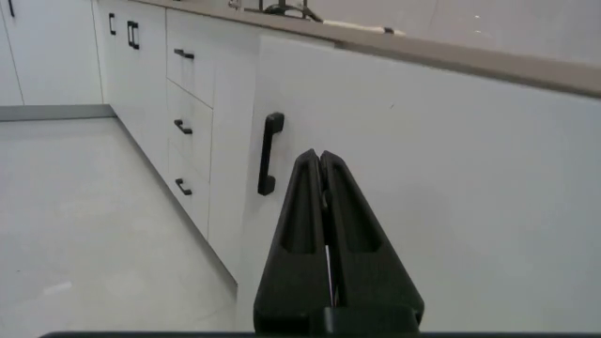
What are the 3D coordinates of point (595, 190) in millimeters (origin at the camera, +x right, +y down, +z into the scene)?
(225, 15, 228)

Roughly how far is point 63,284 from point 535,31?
1413mm

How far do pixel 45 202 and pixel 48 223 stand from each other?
0.161m

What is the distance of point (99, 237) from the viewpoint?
3.445 ft

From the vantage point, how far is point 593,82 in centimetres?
23.8

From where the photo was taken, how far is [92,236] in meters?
1.051

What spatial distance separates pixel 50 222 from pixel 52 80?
86.0cm

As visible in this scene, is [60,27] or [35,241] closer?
[35,241]

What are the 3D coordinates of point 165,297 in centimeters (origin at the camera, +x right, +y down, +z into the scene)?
(-37.9, 36.1, 86.5)

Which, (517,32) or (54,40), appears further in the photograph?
(54,40)

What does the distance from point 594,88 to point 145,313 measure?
978 millimetres

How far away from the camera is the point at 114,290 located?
866 millimetres

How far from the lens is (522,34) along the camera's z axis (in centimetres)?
74.7

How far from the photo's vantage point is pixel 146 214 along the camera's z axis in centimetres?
118.3

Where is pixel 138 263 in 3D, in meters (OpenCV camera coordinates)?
(-0.510, 0.295, 0.965)

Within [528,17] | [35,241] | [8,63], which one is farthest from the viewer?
[8,63]

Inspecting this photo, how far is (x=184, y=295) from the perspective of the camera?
0.877 meters

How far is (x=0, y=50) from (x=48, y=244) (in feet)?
3.349

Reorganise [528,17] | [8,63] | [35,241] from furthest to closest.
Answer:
[8,63]
[35,241]
[528,17]

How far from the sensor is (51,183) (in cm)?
130.5

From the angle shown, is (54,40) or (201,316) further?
(54,40)

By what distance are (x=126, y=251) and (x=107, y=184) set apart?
1.615ft

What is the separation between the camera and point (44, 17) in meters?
1.422
